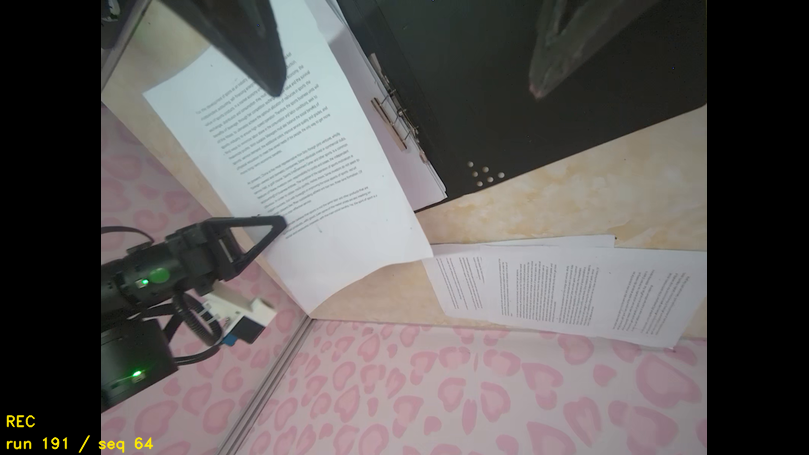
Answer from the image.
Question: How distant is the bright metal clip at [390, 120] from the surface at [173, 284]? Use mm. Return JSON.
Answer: {"answer_mm": 295}

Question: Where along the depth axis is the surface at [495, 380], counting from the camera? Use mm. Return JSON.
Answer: {"answer_mm": 510}

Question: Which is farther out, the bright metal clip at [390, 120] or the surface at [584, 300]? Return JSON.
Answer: {"answer": "surface at [584, 300]"}

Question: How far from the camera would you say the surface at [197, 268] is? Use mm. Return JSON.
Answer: {"answer_mm": 264}

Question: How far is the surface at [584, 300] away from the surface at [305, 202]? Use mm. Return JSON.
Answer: {"answer_mm": 457}

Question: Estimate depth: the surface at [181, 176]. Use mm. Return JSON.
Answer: {"answer_mm": 602}

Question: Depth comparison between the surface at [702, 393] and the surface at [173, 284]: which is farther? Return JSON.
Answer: {"answer": "surface at [702, 393]"}

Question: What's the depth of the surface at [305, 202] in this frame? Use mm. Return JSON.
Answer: {"answer_mm": 332}

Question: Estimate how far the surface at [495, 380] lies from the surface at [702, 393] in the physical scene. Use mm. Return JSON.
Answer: {"answer_mm": 300}

